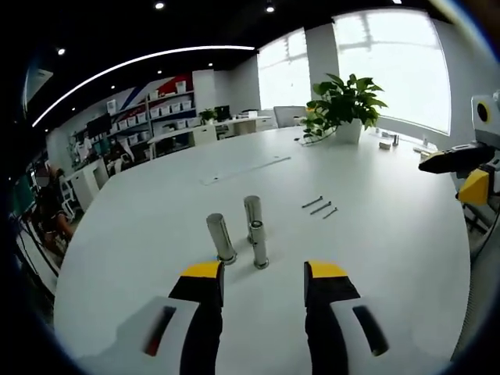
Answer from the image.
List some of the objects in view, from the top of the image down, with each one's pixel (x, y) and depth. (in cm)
- white storage bin: [180, 87], 400.4 cm
- potted green plant: [342, 108], 61.4 cm
- white storage bin: [165, 110], 396.7 cm
- gray office chair: [285, 116], 162.2 cm
- potted green plant: [208, 116], 303.2 cm
- white storage bin: [180, 124], 439.4 cm
- white desk: [205, 133], 274.2 cm
- white storage bin: [133, 139], 376.0 cm
- silver metal cylinder: [252, 204], 18.9 cm
- silver metal cylinder: [226, 254], 18.3 cm
- silver metal cylinder: [261, 261], 17.6 cm

